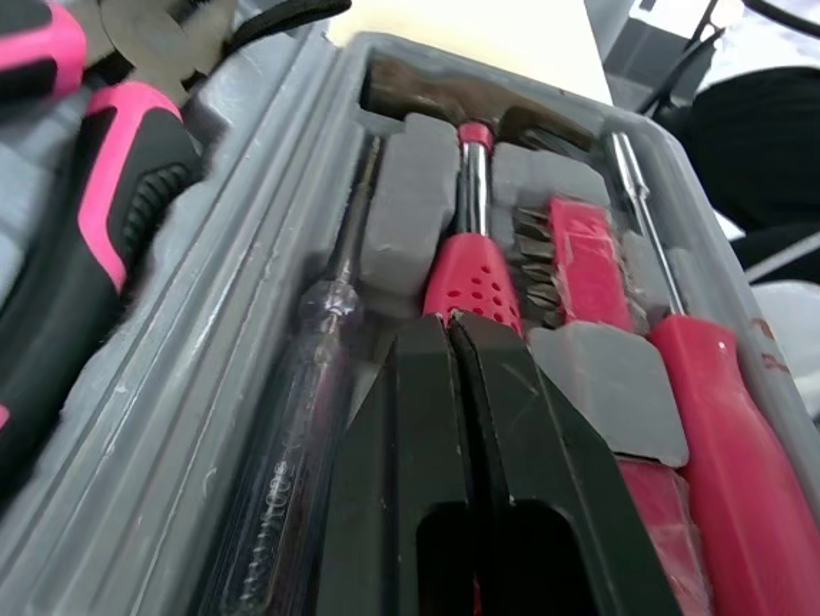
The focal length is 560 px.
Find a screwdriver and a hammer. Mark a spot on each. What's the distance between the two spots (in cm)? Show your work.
Screwdriver: pixel (262, 573), depth ≈ 7.7 cm
Hammer: pixel (397, 92), depth ≈ 17.3 cm
Difference in the image plane ≈ 9.9 cm
Depth difference = 17.3 − 7.7 = 9.6 cm
Straight-line distance = √(difference in the image plane² + depth difference²) = √(9.9² + 9.6²) = 13.8 cm
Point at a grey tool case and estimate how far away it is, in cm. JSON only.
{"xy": [106, 529], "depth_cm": 7.2}
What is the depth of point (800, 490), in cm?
10.4
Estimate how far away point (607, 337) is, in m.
0.119
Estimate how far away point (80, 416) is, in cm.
7.9
